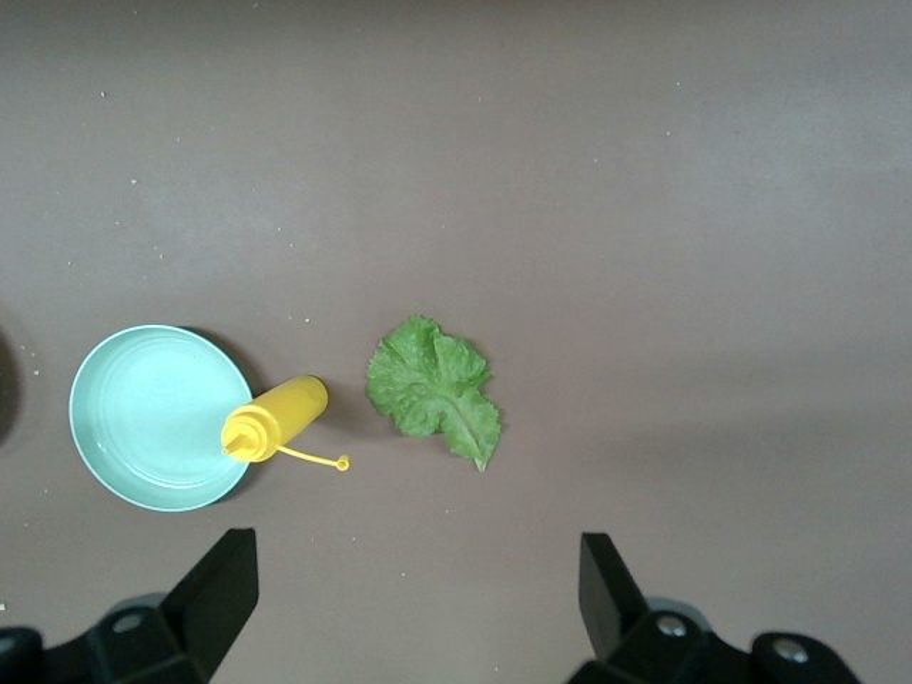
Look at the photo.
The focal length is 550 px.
<question>Should the camera pan right to bring the yellow squeeze bottle located at [258, 431] to the centre of the shot? Format: JSON</question>
<answer>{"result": "no"}</answer>
<question>Suppose the image is cut in two down the middle and only the right piece is saved. Is the yellow squeeze bottle located at [258, 431] in the saved piece? Format: JSON</question>
<answer>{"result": "no"}</answer>
